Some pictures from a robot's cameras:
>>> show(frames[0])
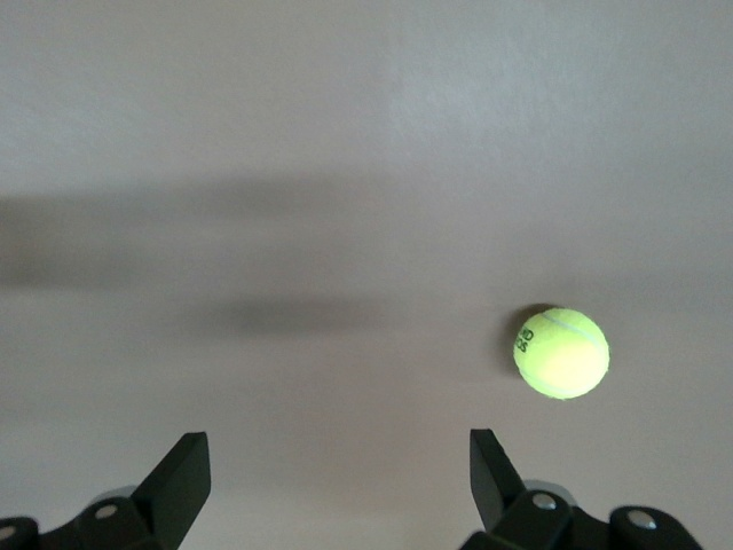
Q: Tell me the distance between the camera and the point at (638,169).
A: 33.5 centimeters or so.
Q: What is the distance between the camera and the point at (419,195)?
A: 34.2 centimeters.
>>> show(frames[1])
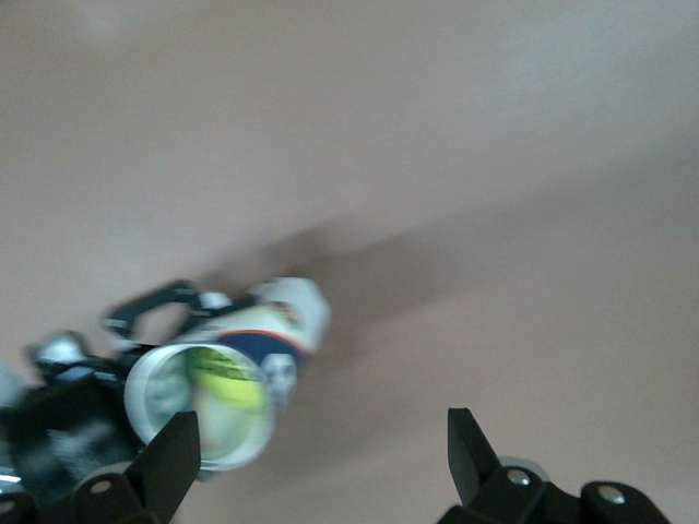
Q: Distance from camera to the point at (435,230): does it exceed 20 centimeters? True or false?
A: True
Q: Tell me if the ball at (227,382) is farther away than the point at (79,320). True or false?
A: False
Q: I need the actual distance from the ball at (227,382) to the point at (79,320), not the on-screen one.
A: Estimated: 31.5 centimeters.
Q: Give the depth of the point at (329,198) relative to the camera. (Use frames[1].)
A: Somewhere near 40.3 centimeters.
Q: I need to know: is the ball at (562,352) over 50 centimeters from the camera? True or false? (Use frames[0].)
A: False
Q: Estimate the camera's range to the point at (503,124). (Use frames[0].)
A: Roughly 32.6 centimeters from the viewpoint.
